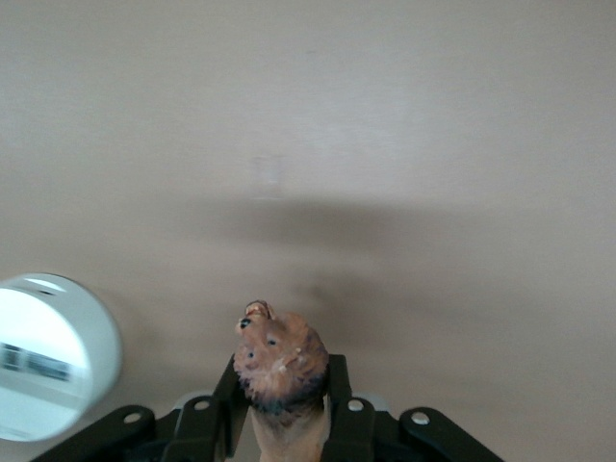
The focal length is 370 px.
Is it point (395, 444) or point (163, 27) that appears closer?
point (395, 444)

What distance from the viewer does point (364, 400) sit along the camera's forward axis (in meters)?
0.12

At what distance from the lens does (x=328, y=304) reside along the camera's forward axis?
10.70 inches

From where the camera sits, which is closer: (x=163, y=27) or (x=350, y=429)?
(x=350, y=429)

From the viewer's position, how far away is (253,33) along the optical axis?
243 mm

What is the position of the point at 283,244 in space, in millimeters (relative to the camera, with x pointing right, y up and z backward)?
(-20, -7, -267)

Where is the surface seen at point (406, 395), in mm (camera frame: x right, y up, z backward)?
(72, -120, -279)

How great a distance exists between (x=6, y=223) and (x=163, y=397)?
0.18m

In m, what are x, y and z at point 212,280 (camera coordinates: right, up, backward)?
(-0.073, -0.034, -0.276)

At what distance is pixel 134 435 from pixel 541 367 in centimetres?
27.3

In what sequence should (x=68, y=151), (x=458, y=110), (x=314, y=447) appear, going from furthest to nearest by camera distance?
(x=68, y=151) > (x=458, y=110) > (x=314, y=447)

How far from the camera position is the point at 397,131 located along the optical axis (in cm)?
24.6

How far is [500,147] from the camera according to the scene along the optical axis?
0.795 feet

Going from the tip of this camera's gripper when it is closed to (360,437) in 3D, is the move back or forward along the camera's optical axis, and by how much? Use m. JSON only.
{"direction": "back", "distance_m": 0.068}

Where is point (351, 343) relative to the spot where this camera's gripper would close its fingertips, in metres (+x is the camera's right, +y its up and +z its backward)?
(0.040, -0.017, -0.111)

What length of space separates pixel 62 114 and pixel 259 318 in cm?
23.5

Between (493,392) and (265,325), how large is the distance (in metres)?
0.22

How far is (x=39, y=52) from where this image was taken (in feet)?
0.85

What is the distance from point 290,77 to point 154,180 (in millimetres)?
120

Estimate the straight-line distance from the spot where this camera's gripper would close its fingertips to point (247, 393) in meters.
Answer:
0.03

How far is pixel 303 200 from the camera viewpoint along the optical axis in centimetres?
26.0

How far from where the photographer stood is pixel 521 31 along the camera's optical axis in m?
0.23

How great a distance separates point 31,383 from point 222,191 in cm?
19.9

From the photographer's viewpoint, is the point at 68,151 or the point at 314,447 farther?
the point at 68,151

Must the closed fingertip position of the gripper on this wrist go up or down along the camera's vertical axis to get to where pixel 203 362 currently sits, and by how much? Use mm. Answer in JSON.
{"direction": "down", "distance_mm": 37}

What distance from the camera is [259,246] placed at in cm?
26.9

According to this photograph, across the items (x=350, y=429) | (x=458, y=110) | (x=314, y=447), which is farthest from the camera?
(x=458, y=110)
